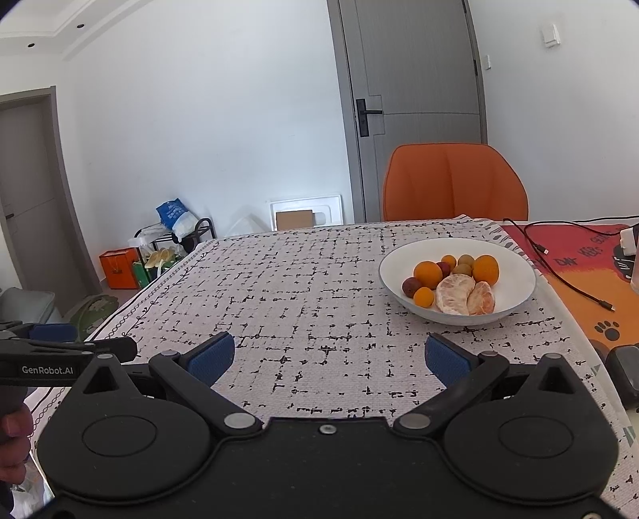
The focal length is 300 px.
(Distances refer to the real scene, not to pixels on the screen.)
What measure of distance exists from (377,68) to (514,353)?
1758mm

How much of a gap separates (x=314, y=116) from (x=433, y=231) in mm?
1404

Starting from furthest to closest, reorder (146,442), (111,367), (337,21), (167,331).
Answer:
1. (337,21)
2. (167,331)
3. (111,367)
4. (146,442)

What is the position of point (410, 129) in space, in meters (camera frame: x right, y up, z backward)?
(0.491, 0.806, -1.618)

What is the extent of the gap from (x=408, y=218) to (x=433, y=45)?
4.479 ft

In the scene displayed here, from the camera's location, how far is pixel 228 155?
182.3 cm

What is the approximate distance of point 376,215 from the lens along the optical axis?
187.0cm

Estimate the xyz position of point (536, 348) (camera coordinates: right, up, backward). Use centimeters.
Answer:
(21.9, -9.0, -24.9)

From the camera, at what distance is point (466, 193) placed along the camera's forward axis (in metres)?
0.858

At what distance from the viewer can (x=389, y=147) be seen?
5.519ft

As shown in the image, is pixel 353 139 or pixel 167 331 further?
pixel 353 139

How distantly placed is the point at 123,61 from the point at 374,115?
2036mm

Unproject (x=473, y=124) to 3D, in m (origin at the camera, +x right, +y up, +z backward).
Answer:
(0.899, 0.857, -1.544)

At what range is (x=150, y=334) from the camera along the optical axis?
356mm

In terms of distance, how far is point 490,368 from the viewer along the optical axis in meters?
0.076

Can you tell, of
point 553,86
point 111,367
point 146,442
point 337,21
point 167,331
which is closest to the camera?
point 146,442

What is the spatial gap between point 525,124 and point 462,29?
82.9cm

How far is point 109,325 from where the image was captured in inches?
15.02

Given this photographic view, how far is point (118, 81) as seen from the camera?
5.219 feet

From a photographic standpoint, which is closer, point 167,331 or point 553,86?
point 167,331

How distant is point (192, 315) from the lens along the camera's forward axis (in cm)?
39.5

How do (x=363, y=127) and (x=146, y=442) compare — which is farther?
(x=363, y=127)

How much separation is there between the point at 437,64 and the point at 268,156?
1220 mm
